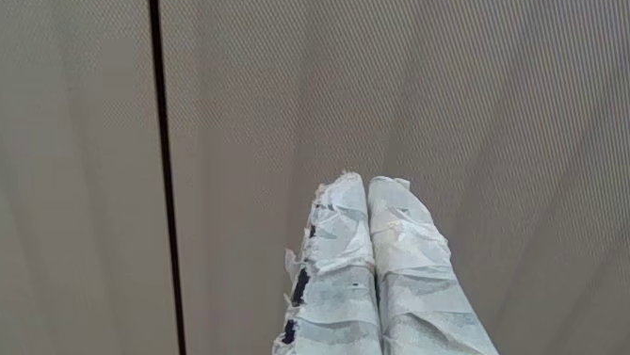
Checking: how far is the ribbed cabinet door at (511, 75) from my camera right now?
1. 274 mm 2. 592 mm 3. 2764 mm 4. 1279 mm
1
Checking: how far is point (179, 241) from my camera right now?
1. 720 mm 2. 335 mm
2
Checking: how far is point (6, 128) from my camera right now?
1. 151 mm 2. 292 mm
2
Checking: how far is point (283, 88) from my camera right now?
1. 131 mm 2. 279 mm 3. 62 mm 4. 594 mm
2
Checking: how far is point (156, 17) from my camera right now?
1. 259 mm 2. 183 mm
1
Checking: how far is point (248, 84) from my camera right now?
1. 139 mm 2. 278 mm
2
